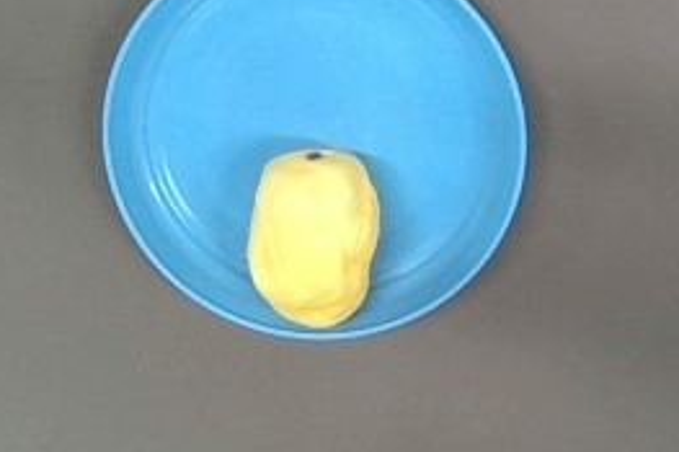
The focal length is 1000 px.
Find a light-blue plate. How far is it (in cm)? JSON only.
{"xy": [293, 40], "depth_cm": 47.4}
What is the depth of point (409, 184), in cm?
49.0
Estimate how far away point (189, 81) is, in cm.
47.7
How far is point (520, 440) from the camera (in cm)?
53.5
